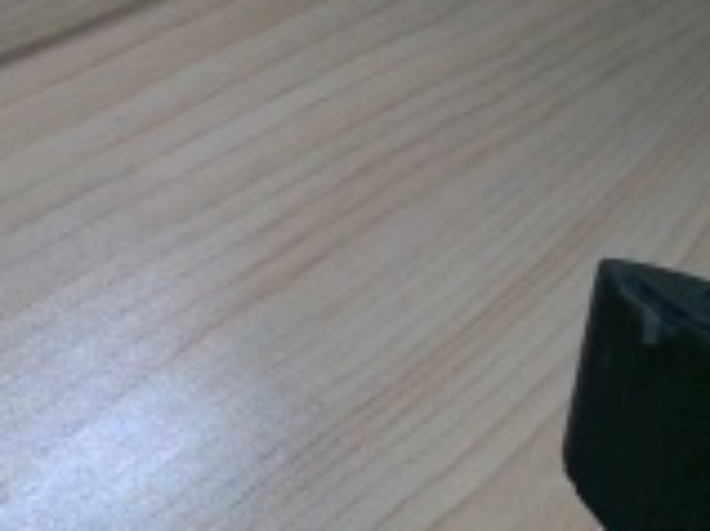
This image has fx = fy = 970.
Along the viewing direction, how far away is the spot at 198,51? 0.22 m.
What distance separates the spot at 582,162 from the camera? 0.23 m.
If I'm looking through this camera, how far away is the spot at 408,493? 0.16 m.
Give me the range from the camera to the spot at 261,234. 0.19 m.
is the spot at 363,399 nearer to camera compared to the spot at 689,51 Yes.
